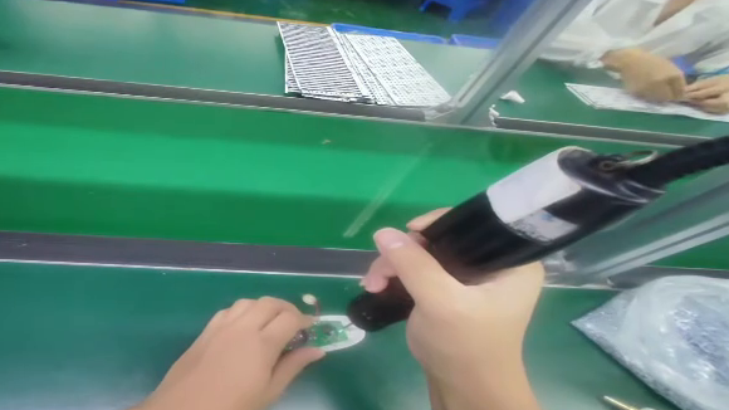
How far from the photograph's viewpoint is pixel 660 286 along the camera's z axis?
43.4cm

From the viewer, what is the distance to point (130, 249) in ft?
1.048

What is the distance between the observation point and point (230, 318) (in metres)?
0.276

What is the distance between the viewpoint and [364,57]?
0.770 m

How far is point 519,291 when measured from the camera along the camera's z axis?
0.223 meters

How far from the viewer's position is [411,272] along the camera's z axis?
0.202 meters

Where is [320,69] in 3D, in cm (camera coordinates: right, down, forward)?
(-7.8, -30.3, 67.2)

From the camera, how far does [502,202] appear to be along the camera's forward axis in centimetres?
17.7

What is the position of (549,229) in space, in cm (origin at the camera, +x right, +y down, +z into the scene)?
(6.5, 1.3, 16.9)

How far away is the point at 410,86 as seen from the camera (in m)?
0.731

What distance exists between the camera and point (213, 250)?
1.129 ft
